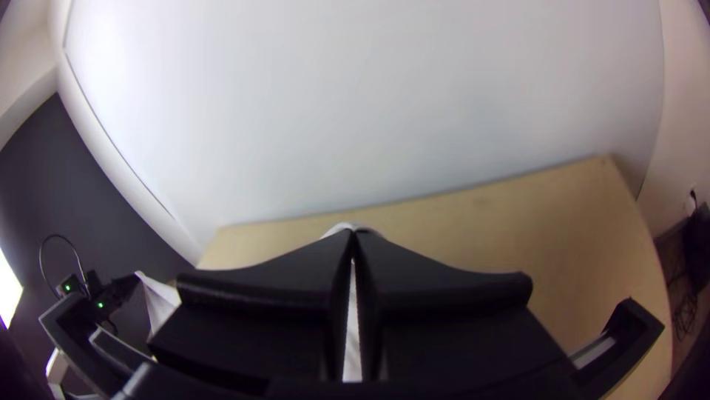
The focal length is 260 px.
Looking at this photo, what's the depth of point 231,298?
About 3.6 cm from the camera.
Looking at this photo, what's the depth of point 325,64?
About 42.1 cm from the camera.
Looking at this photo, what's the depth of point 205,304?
About 3.7 cm from the camera.
